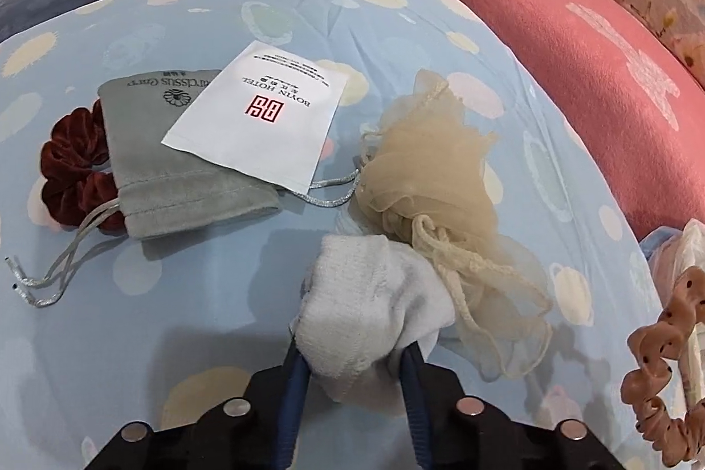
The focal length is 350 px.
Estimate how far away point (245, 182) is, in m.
0.140
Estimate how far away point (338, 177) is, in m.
0.171
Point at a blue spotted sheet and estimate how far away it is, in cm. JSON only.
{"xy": [123, 347], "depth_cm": 11.8}
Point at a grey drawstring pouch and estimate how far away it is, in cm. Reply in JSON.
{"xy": [169, 182], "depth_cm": 12.5}
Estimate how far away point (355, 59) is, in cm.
21.5
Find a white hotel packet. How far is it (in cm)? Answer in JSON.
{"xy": [260, 119], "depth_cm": 15.5}
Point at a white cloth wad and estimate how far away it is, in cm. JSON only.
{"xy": [369, 302], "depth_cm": 10.7}
